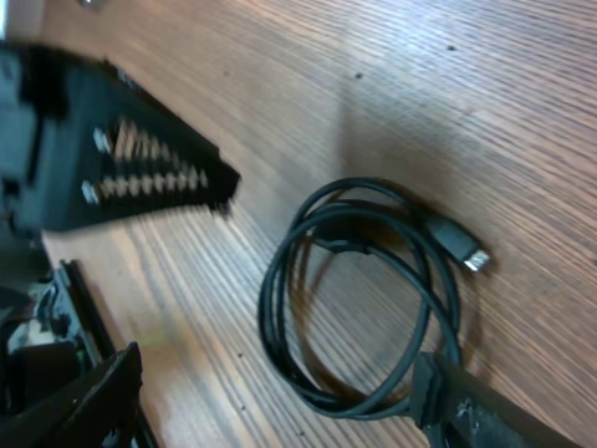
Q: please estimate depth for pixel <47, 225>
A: About 0.149 m.
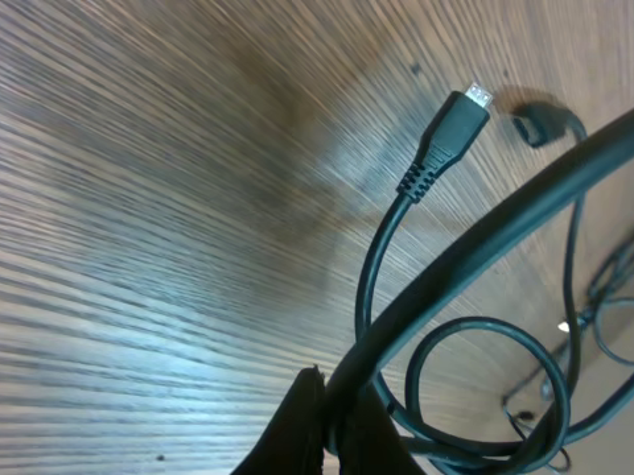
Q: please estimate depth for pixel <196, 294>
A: About 0.160 m.
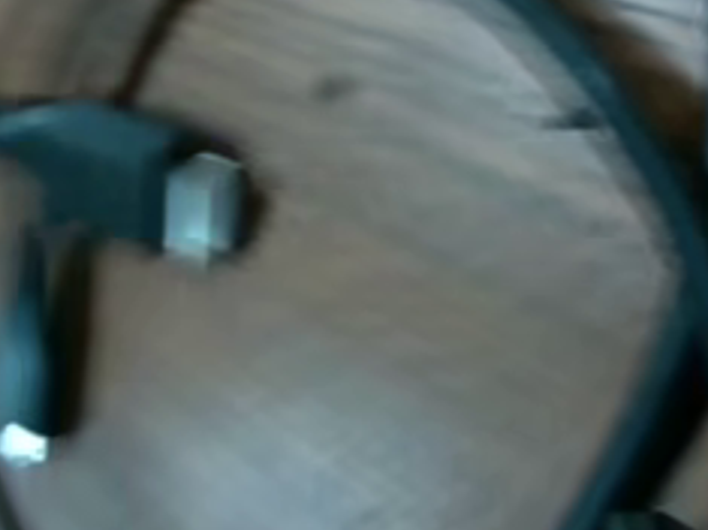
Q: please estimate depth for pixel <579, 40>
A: About 0.106 m.
